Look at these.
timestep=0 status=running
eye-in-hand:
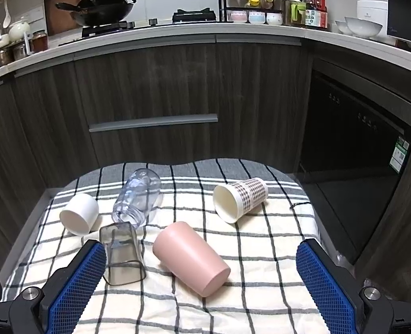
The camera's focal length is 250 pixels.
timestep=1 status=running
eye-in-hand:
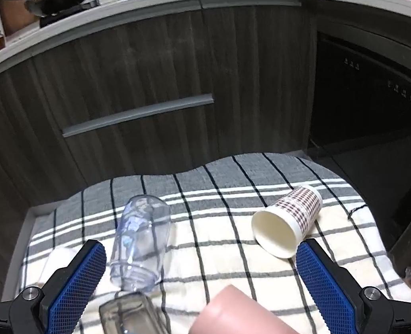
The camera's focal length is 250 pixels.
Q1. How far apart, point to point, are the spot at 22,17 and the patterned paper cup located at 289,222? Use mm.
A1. 1551 mm.

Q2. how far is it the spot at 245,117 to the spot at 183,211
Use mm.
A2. 646 mm.

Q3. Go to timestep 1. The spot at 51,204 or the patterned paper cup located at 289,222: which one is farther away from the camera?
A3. The spot at 51,204.

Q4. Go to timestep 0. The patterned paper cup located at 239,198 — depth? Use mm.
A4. 424 mm.

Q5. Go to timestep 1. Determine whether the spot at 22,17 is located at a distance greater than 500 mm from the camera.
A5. Yep.

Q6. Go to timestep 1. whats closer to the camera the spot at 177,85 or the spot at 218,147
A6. The spot at 177,85.

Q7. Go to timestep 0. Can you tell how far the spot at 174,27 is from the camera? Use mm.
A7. 813 mm.

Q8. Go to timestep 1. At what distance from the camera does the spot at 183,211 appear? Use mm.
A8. 389 mm.

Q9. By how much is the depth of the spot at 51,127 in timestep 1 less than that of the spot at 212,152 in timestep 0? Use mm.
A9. 351 mm.

